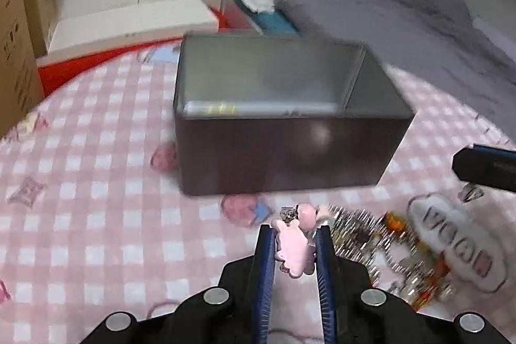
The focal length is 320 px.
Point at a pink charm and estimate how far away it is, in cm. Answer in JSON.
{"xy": [297, 256], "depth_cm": 12.0}
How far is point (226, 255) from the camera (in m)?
0.17
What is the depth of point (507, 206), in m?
0.24
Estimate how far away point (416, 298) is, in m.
0.17
